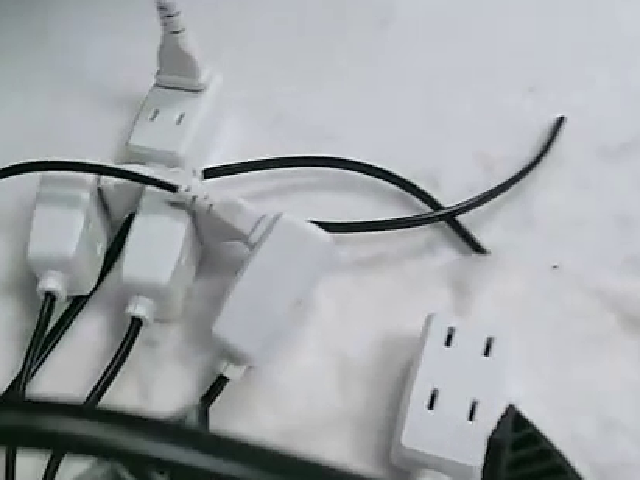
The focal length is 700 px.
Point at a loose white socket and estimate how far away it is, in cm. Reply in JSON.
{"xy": [449, 393], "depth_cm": 21.0}
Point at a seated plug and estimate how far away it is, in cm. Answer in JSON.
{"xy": [179, 58], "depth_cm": 28.4}
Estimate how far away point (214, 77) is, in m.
0.30
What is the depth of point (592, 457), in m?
0.21
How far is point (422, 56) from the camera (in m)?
0.32
